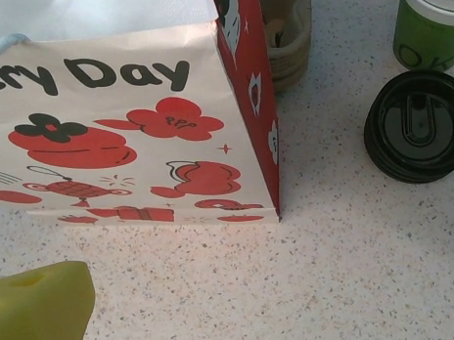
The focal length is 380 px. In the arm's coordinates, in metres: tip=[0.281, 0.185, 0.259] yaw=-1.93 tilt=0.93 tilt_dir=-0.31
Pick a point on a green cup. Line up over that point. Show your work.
Green cup: pixel (433, 36)
Where the gripper would land: (295, 317)
Error right in the picture ≈ 0.130 m
Error up in the picture ≈ 0.217 m
Picture right, in the arm's axes = (cos(yaw), sin(yaw)) = (cos(-1.93), sin(-1.93)) = (-0.352, -0.936)
Picture up, in the arm's axes = (-sin(yaw), cos(yaw)) = (0.936, -0.352)
Move = error right * picture right + error up * picture up = 0.130 * (-0.352, -0.936) + 0.217 * (0.936, -0.352) = (0.157, -0.198) m
Goal = tip + move = (0.281, 0.185) + (0.157, -0.198) = (0.438, -0.013) m
Length of the move = sqrt(0.157^2 + (-0.198)^2) = 0.253 m
Lined up already (within 0.02 m)? 0.253 >= 0.02, so no
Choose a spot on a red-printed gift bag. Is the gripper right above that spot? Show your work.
Red-printed gift bag: pixel (115, 104)
Where the gripper would land: (295, 317)
Error right in the picture ≈ -0.063 m
Error up in the picture ≈ 0.069 m
Picture right, in the arm's axes = (cos(yaw), sin(yaw)) = (cos(-1.93), sin(-1.93)) = (-0.352, -0.936)
Picture up, in the arm's axes = (-sin(yaw), cos(yaw)) = (0.936, -0.352)
Move = error right * picture right + error up * picture up = -0.063 * (-0.352, -0.936) + 0.069 * (0.936, -0.352) = (0.087, 0.035) m
Goal = tip + move = (0.281, 0.185) + (0.087, 0.035) = (0.368, 0.220) m
Length of the move = sqrt(0.087^2 + 0.035^2) = 0.094 m
Lined up (within 0.02 m)? 0.094 >= 0.02, so no
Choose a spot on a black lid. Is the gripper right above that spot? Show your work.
Black lid: pixel (425, 121)
Where the gripper would land: (295, 317)
Error right in the picture ≈ 0.119 m
Error up in the picture ≈ 0.152 m
Picture right, in the arm's axes = (cos(yaw), sin(yaw)) = (cos(-1.93), sin(-1.93)) = (-0.352, -0.936)
Picture up, in the arm's axes = (-sin(yaw), cos(yaw)) = (0.936, -0.352)
Move = error right * picture right + error up * picture up = 0.119 * (-0.352, -0.936) + 0.152 * (0.936, -0.352) = (0.100, -0.165) m
Goal = tip + move = (0.281, 0.185) + (0.100, -0.165) = (0.381, 0.020) m
Length of the move = sqrt(0.100^2 + (-0.165)^2) = 0.193 m
Lined up (within 0.02 m)? 0.193 >= 0.02, so no
